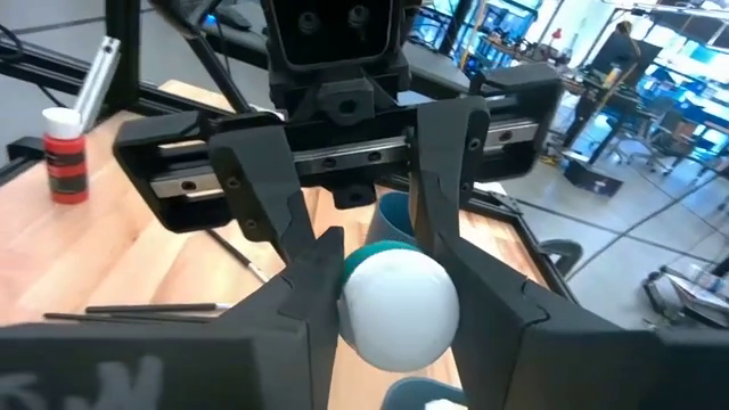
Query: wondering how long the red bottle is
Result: It measures roughly 102 millimeters.
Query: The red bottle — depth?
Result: Roughly 362 millimeters.
